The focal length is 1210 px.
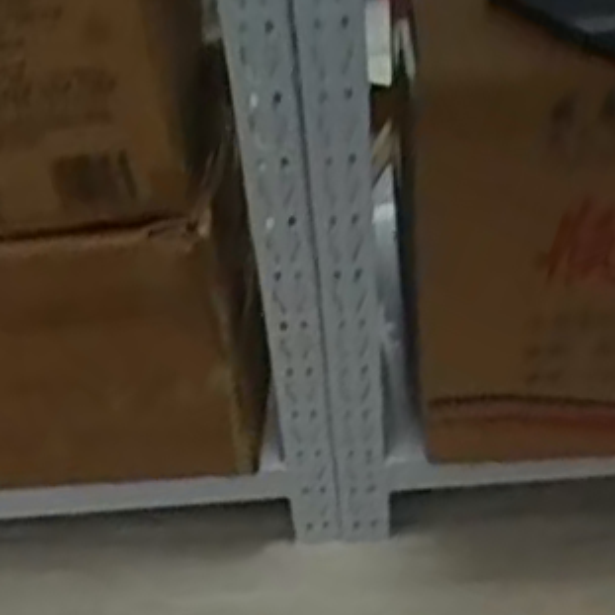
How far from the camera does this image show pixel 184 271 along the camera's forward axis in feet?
3.196

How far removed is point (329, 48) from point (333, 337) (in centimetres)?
30.7

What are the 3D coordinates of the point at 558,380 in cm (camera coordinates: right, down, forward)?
(22.7, 6.7, 110.4)

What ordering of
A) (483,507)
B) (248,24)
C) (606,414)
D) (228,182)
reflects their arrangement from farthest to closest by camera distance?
1. (483,507)
2. (606,414)
3. (228,182)
4. (248,24)

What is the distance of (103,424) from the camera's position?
1150 millimetres

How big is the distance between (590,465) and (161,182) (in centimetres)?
53.5

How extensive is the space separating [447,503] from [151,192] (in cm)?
49.1

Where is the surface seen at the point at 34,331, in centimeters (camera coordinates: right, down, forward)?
(-23.8, 2.1, 105.4)

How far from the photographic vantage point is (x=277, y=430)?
117.4cm

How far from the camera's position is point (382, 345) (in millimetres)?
1103

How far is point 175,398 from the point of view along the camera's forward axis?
112.4cm

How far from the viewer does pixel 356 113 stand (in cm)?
91.2

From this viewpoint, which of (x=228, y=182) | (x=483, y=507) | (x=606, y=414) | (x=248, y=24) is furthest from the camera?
(x=483, y=507)

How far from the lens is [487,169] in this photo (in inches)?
37.05

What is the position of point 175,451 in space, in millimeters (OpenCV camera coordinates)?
(-130, 142, 1186)

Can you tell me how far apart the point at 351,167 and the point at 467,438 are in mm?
358

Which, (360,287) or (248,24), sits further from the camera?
(360,287)

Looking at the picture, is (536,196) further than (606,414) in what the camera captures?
No

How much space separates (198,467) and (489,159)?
0.460 metres

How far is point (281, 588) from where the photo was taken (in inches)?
47.64

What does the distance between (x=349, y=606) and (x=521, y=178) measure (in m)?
0.507

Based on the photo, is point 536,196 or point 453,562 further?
point 453,562

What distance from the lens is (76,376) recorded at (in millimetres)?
1101
